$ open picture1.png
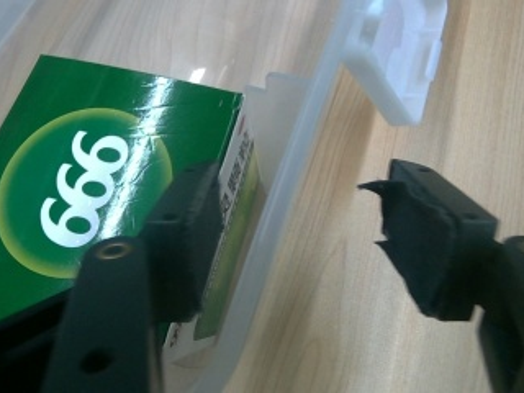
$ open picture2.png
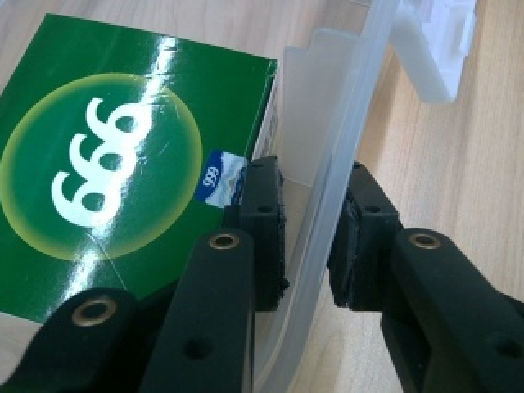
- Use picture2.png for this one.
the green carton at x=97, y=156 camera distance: 10 cm
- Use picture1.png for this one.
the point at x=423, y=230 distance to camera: 8 cm
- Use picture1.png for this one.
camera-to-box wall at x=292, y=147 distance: 20 cm
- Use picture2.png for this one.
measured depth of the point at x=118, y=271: 9 cm
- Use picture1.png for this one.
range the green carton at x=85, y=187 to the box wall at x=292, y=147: 11 cm
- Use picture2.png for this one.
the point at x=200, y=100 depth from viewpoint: 10 cm
